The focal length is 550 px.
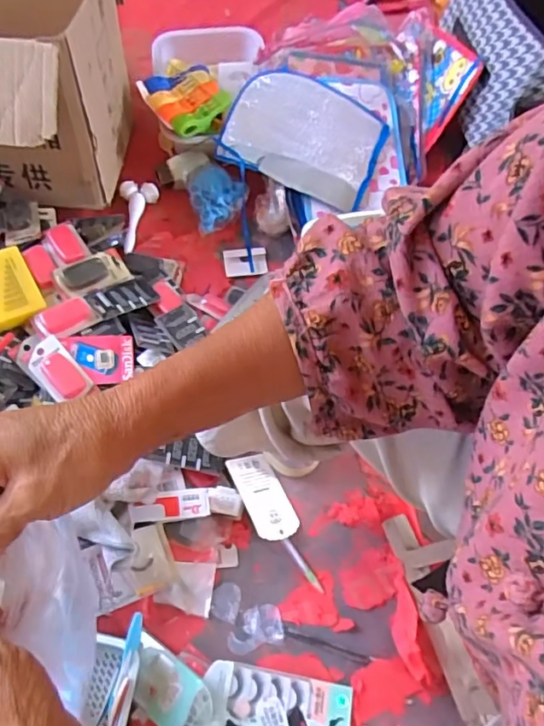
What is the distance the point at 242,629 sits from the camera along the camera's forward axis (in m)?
0.685

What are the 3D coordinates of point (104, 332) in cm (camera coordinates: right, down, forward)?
(-25.1, -4.0, 79.0)

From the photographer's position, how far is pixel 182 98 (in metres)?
0.980

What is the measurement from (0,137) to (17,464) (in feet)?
2.057

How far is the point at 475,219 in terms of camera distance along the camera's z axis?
0.912 feet

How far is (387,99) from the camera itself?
1.039 m

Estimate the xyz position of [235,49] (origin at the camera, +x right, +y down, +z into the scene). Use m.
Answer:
(-0.082, -0.595, 1.112)

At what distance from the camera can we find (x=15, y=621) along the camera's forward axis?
266mm

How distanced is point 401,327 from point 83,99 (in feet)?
2.250

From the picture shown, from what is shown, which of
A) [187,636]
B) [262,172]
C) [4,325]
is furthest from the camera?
[262,172]

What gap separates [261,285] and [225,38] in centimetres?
55.4

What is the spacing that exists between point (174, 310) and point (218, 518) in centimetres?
31.7

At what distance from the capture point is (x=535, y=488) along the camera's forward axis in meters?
0.247

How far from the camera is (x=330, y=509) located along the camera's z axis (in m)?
0.770

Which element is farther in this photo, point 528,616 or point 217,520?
point 217,520

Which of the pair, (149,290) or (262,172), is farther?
(262,172)

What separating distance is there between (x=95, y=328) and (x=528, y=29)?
2.560 ft

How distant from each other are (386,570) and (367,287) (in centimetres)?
54.7

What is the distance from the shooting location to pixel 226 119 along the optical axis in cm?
97.1

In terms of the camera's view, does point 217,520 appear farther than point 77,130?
No

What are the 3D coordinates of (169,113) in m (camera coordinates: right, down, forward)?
(-0.182, -0.415, 0.954)

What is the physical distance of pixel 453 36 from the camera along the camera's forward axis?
1044 millimetres

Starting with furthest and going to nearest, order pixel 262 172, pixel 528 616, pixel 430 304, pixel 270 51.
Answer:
pixel 270 51
pixel 262 172
pixel 430 304
pixel 528 616
